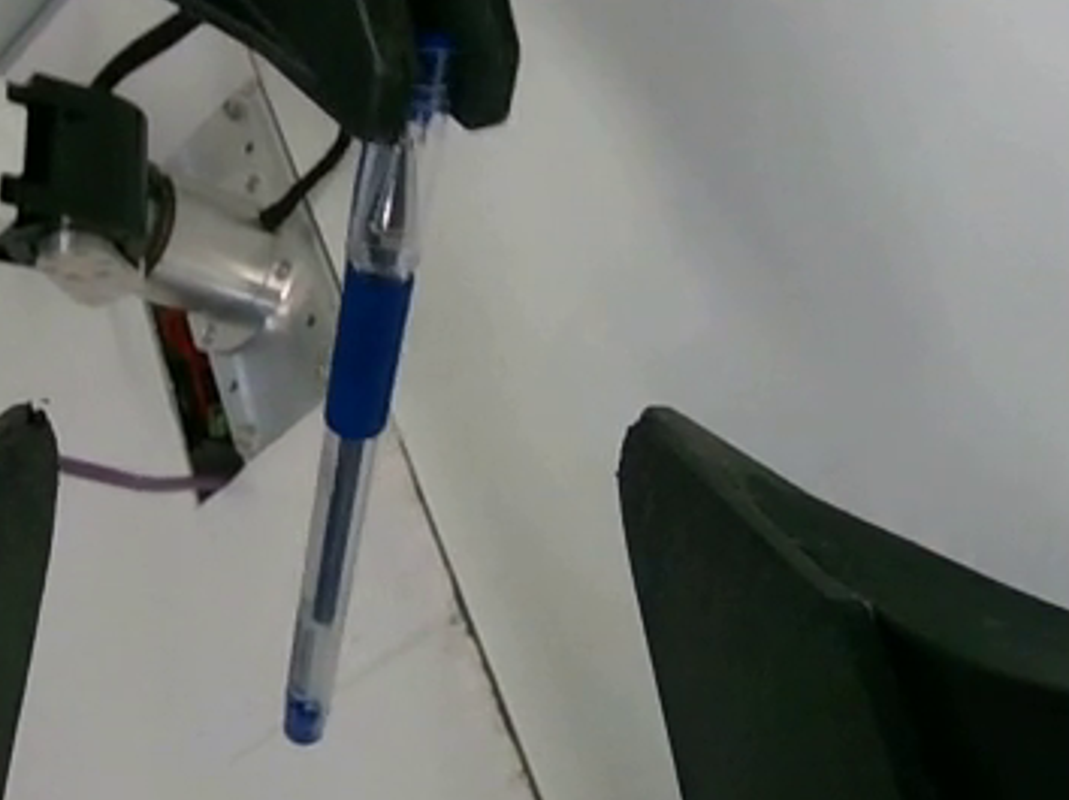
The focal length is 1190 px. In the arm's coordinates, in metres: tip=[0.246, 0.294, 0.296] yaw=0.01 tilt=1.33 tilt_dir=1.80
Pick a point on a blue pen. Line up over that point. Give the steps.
Blue pen: at (385, 221)
Spot straight below the gripper: (1016, 608)
Offset right in the image ≈ 0.006 m (measured in the arm's xy plane; from this camera angle, the point appears left of the landing spot)
Offset up in the image ≈ 0.027 m
Image right, in the arm's axes = (cos(yaw), sin(yaw)) = (cos(0.01), sin(0.01)) = (1.000, 0.010)
Image up, in the arm's axes = (-sin(yaw), cos(yaw)) = (-0.010, 1.000)
Move = offset right × image right + offset up × image up = 0.006 × (1.000, 0.010) + 0.027 × (-0.010, 1.000) = (0.006, 0.027) m
Goal = tip + move = (0.246, 0.294) + (0.006, 0.027) = (0.252, 0.321) m
Length of the move = √(0.006² + 0.027²) = 0.028 m
Lined up already (within 0.02 m)? 0.028 ≥ 0.02, so no
